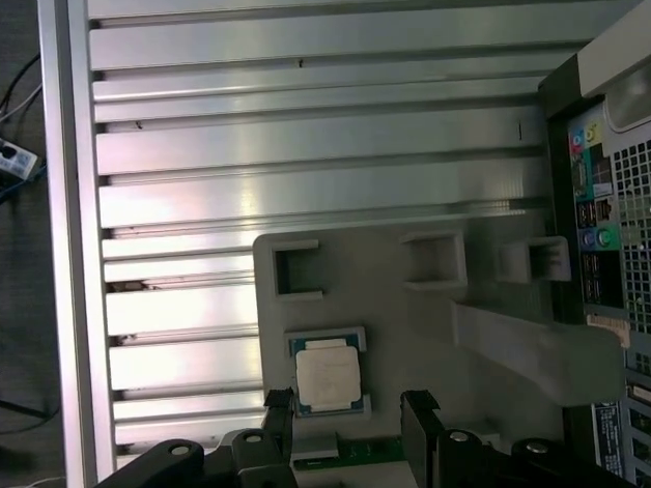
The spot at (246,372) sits 29.9 cm from the camera.
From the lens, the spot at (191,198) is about 30.3 cm away.
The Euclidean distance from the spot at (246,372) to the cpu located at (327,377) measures 6.2 cm.
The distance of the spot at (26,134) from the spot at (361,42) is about 115.5 cm.
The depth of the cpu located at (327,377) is 27.9 cm.
